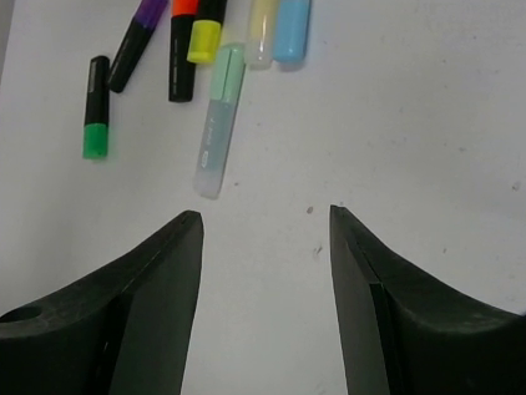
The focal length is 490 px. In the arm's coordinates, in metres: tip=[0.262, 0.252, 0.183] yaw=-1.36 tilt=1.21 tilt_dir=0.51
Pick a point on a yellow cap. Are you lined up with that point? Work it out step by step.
Yellow cap: at (207, 33)
Where the gripper would land, going straight down: (452, 241)
Offset right in the picture ≈ -0.174 m
Offset up in the picture ≈ 0.171 m
Picture right, in the arm's axes = (cos(yaw), sin(yaw)) = (cos(-1.36), sin(-1.36)) = (0.209, -0.978)
Picture up, in the arm's axes = (-sin(yaw), cos(yaw)) = (0.978, 0.209)
Move = offset right × picture right + offset up × picture up = -0.174 × (0.209, -0.978) + 0.171 × (0.978, 0.209) = (0.131, 0.206) m
Goal = tip + move = (0.262, 0.252) + (0.131, 0.206) = (0.393, 0.458) m
Distance to move = √(0.131² + 0.206²) = 0.244 m
Lined up (within 0.02 m)? 0.244 ≥ 0.02, so no
